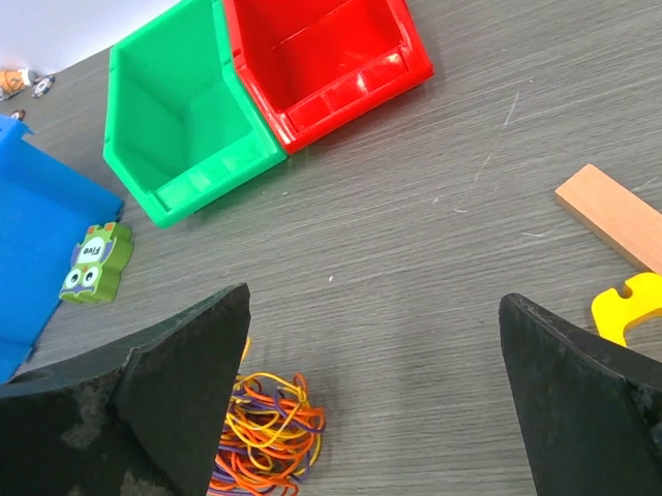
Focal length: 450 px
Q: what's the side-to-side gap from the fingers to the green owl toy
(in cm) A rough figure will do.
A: 24 cm to the left.
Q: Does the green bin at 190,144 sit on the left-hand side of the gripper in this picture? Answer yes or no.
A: Yes
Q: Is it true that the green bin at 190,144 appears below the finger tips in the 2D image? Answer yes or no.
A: No.
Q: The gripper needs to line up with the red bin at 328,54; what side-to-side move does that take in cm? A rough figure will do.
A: Close to 4 cm to the left.
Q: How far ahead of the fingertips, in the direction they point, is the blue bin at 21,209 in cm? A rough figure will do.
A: 17 cm more.
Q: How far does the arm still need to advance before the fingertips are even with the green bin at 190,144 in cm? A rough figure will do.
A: Roughly 27 cm.
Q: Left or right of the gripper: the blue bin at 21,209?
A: The answer is left.
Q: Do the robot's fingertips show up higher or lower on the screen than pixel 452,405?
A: In the image, the robot's fingertips appear higher than pixel 452,405.
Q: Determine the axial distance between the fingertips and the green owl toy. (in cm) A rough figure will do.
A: The green owl toy is 15 cm ahead.
